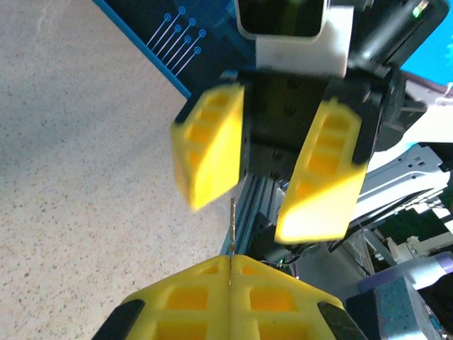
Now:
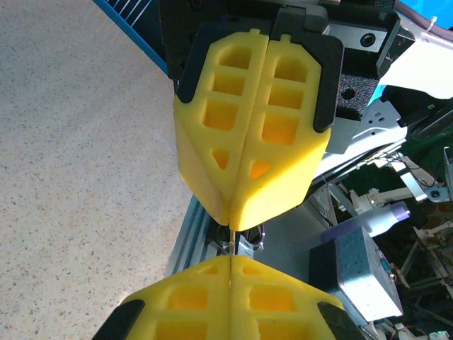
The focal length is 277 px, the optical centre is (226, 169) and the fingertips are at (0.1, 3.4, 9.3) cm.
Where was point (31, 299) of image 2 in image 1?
[78, 323]
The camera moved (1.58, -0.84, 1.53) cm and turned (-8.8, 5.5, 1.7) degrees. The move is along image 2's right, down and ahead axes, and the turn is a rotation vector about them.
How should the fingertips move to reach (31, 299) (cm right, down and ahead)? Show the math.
Same point in image 1: (78, 323)
Lens distortion: small
With the camera's turn undone = (78, 323) rotated by (8.8, -5.5, -1.7) degrees = (58, 282)
Parallax in x = 58 - 31 = 27 px
Pixels from centre = 58 - 226 = -168 px
Depth = (focal length * move right - pixels from centre * move ahead) / parallax = (277 * 1.58 - (-168) * 1.53) / 27 = (437.66 - (-257.04)) / 27 = 694.7 / 27 = 25.7 cm
Right of the camera: about -18.4 cm
Down from the camera: about 12.3 cm
Offset = (right, down, depth) - fingertips = (-18.4, 12.3, 25.7) - (0.1, 3.4, 9.3) = (-18.5, 8.9, 16.4) cm
Is that point where the fingertips would close? no
